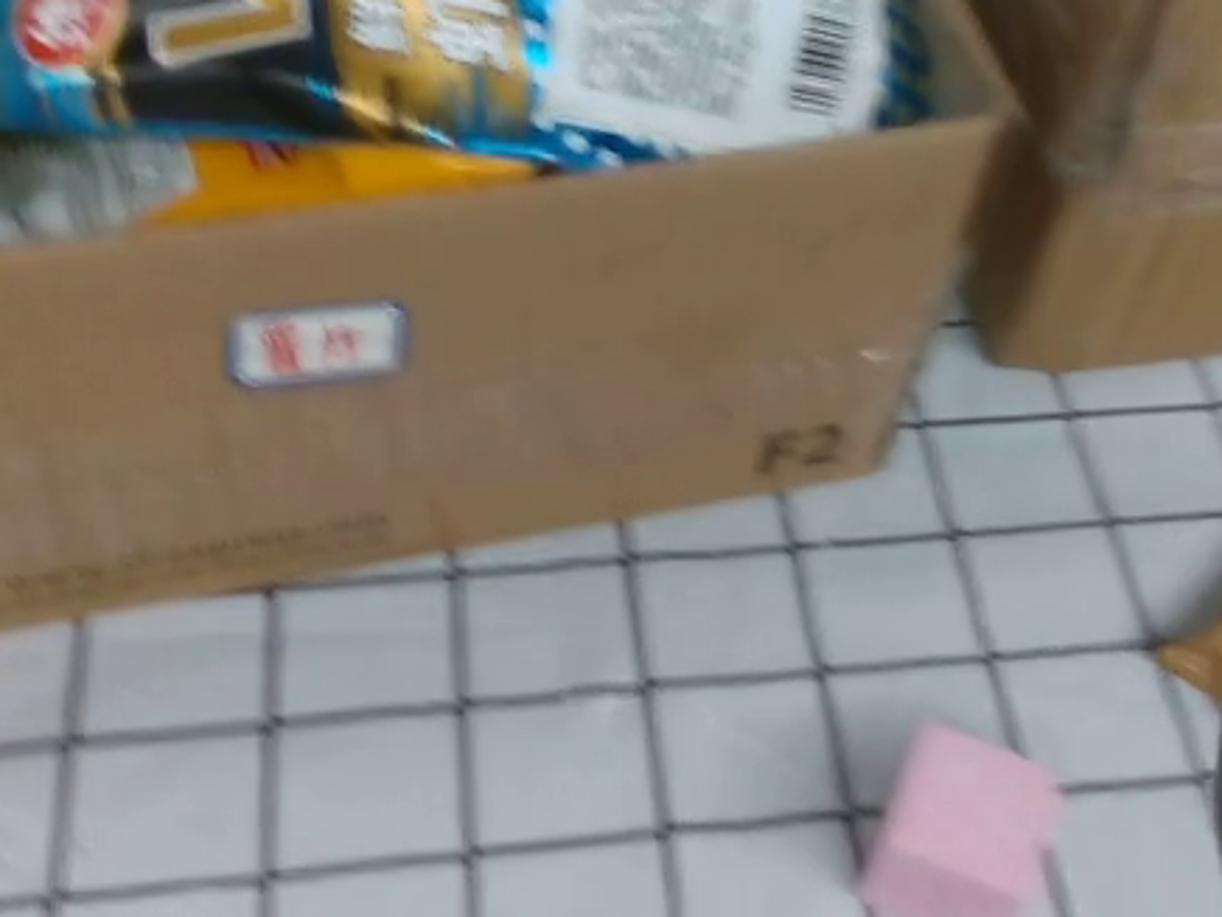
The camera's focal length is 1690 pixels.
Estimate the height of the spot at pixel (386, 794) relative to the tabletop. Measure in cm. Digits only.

0.0

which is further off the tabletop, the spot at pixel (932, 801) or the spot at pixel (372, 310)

spot at pixel (372, 310)

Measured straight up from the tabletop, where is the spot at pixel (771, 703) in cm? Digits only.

0.0

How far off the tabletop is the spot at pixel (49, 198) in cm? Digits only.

13.3

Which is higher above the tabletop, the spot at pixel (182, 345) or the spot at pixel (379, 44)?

spot at pixel (379, 44)

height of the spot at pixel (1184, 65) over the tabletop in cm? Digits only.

13.9

